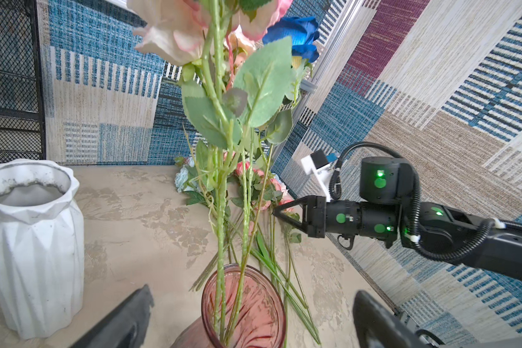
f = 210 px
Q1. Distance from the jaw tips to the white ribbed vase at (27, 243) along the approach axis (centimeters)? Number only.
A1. 9.5

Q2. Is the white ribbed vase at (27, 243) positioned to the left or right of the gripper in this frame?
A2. left

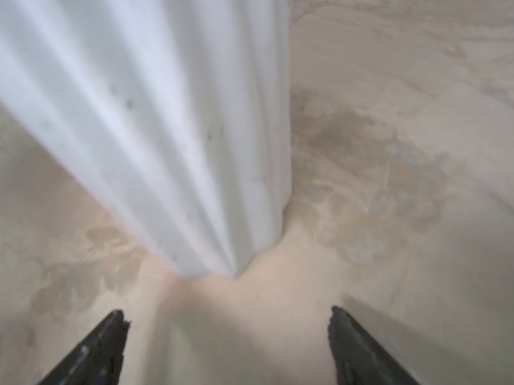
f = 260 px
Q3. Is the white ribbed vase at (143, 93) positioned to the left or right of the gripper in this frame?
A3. left

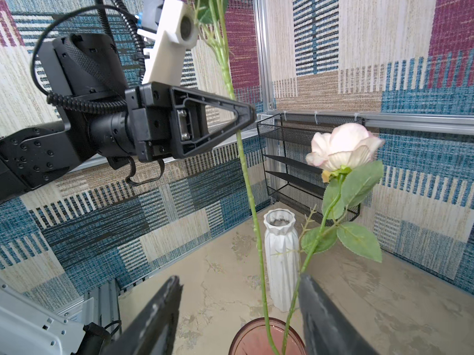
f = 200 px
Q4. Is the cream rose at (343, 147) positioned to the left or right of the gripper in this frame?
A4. right

